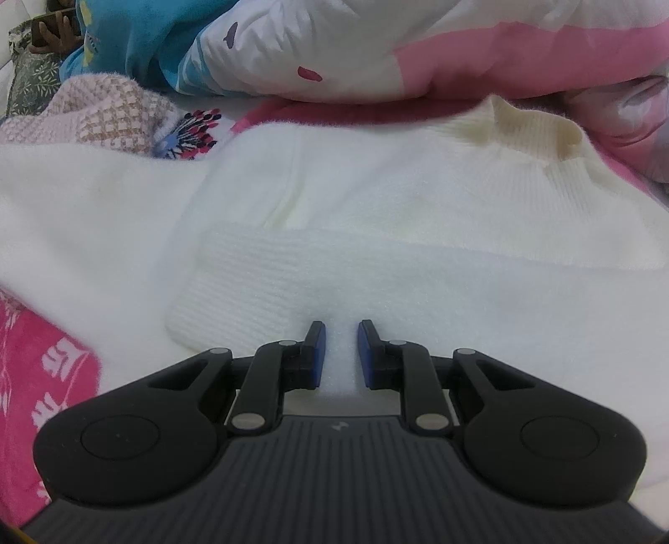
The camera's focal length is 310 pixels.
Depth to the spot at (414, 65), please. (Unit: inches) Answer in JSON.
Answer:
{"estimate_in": 6.4}
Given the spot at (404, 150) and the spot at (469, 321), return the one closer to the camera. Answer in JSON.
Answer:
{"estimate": "spot at (469, 321)"}
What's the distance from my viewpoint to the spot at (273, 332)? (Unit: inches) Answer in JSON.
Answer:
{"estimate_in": 4.9}
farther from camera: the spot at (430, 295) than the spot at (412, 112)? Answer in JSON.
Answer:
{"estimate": false}
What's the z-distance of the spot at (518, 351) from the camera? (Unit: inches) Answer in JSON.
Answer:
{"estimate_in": 4.1}
